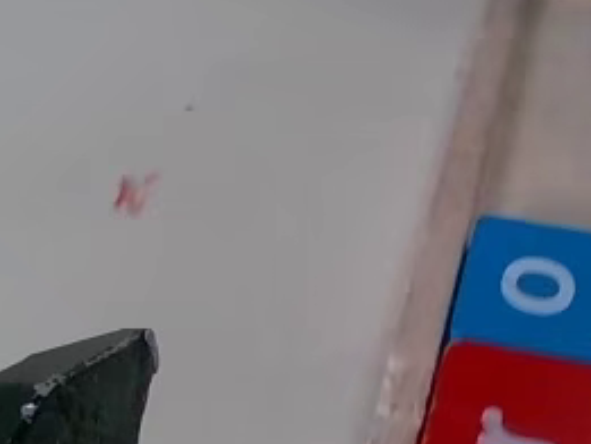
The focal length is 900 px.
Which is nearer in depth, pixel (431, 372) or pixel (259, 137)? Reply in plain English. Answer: Should be pixel (431, 372).
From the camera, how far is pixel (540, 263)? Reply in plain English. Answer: Looks like 6.8 inches.
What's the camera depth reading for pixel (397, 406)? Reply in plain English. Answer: About 6.4 inches from the camera.
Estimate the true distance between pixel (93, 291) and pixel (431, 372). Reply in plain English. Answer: Roughly 3.0 inches in a straight line.
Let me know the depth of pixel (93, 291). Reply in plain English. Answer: Looks like 7.7 inches.
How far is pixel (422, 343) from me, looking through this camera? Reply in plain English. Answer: Estimated at 6.7 inches.
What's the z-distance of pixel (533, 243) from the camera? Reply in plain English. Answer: Depth: 7.0 inches.
